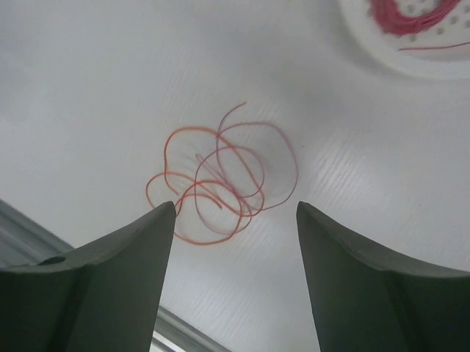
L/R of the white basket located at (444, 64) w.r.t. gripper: Right
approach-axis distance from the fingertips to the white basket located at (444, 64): 160 millimeters
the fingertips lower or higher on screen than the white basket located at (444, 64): Lower
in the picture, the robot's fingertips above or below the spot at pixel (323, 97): Below
